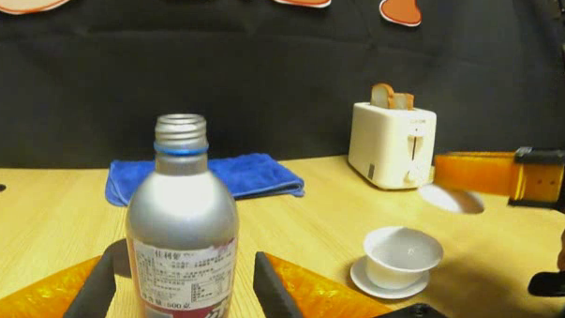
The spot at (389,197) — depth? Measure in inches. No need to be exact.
20 inches
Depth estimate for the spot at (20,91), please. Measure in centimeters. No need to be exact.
37 centimeters
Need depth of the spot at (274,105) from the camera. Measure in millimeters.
609 millimeters
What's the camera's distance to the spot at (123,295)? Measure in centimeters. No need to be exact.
22 centimeters
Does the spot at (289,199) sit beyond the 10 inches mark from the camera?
yes
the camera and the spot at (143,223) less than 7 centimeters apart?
no
